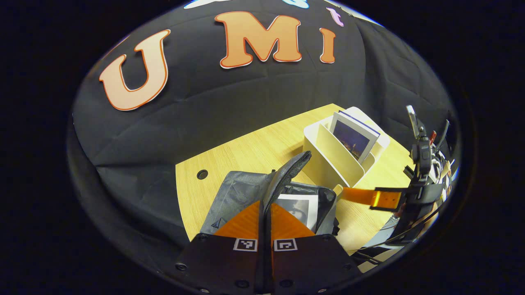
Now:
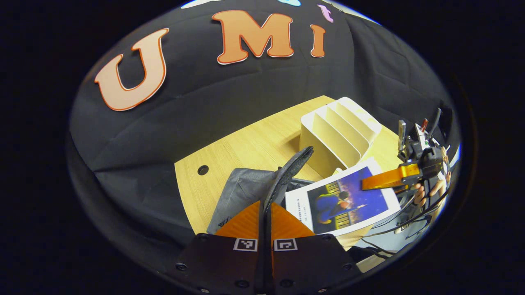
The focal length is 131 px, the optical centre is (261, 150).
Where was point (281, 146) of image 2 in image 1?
[283, 156]
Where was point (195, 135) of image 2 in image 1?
[197, 139]
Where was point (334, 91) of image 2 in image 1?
[344, 100]
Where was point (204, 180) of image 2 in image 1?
[202, 184]
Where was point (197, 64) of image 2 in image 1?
[199, 68]
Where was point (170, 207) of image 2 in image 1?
[167, 207]
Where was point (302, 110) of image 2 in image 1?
[309, 118]
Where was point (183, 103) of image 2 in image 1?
[185, 106]
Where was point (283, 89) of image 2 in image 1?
[289, 95]
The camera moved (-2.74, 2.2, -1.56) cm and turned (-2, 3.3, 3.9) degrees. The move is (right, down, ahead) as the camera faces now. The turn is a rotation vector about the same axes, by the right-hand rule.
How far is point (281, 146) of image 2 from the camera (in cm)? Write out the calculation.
Same point in image 1: (283, 156)
Lens distortion: small
With the camera's turn undone = (283, 156) rotated by (2, -3.3, -3.9) degrees = (275, 150)
Shift in x = 275 - 281 = -6 px, too small to triangulate
Depth ≈ 59.3 cm
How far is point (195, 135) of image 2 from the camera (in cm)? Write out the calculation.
Same point in image 1: (197, 139)
Lens distortion: too large to triangulate
Depth ≈ 56.1 cm
